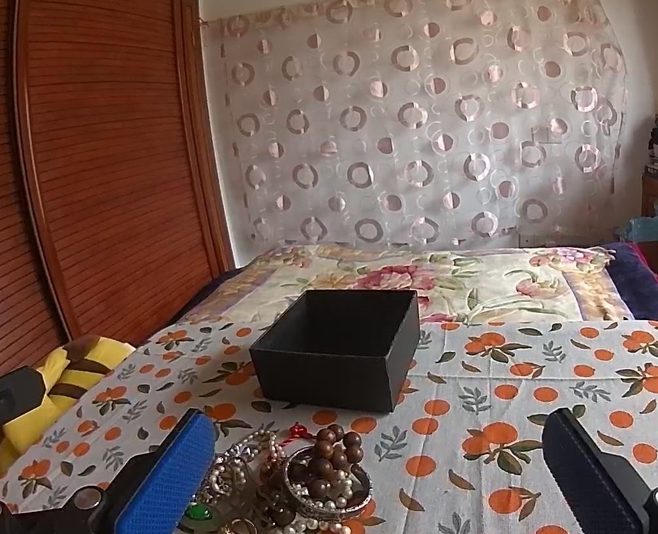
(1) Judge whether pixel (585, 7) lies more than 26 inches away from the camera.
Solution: Yes.
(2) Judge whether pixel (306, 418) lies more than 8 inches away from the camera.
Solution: Yes.
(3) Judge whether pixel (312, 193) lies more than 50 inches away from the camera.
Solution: Yes.
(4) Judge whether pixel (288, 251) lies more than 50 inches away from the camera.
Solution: Yes.
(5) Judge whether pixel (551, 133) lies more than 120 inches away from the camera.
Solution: No.
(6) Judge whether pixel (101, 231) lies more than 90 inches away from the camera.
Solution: No.
